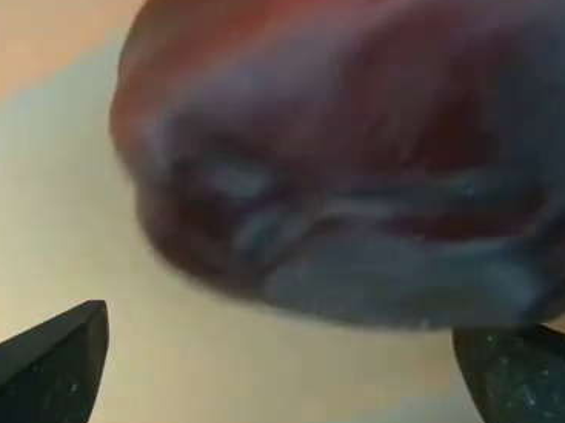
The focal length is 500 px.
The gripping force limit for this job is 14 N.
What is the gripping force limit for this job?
14 N
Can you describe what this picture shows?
A blurry close-up of a shiny, dark reddish-brown, wrinkled object over a pale surface, with two black gripper fingertips at the lower corners.
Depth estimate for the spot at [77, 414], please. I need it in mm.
86
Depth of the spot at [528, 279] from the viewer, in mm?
78
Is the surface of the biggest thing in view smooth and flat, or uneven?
It is uneven, with creases and folds.
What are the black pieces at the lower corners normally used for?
They look like gripper fingers, which are used for grasping and holding objects.
